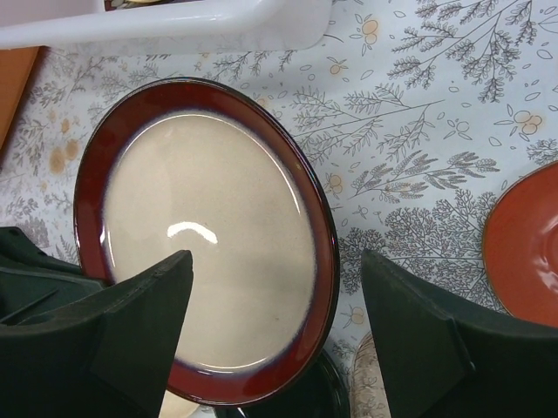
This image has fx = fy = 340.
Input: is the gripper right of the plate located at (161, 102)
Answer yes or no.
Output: yes
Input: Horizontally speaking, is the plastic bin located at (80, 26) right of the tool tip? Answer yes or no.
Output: no
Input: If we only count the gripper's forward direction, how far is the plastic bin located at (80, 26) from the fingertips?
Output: approximately 19.9 cm
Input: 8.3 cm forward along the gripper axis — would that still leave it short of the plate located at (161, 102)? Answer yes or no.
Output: yes
